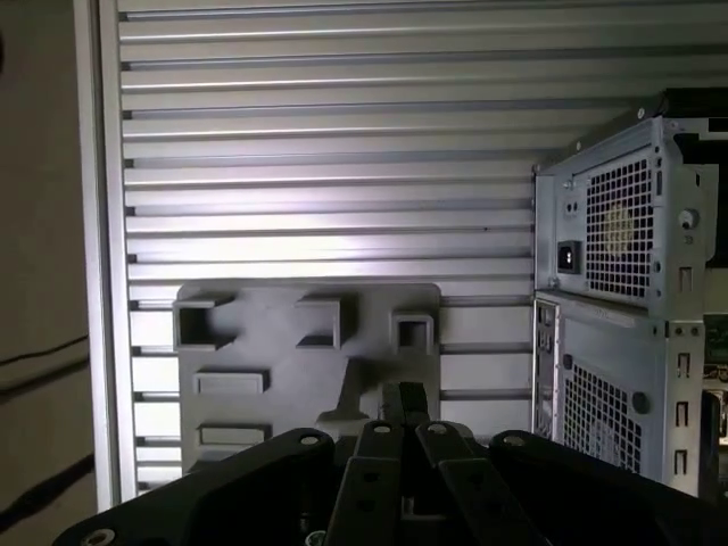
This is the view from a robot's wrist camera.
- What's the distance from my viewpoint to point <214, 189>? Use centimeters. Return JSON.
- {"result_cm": 37.1}
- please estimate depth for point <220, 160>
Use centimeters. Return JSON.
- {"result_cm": 36.9}
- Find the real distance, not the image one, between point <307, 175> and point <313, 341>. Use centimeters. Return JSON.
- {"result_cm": 13.4}
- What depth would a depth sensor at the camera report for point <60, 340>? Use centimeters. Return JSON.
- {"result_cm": 120.1}
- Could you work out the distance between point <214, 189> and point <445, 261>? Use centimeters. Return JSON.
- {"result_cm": 19.9}
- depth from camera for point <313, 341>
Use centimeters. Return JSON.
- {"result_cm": 34.8}
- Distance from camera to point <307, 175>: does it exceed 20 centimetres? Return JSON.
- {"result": true}
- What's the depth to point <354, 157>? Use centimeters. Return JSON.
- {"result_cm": 36.4}
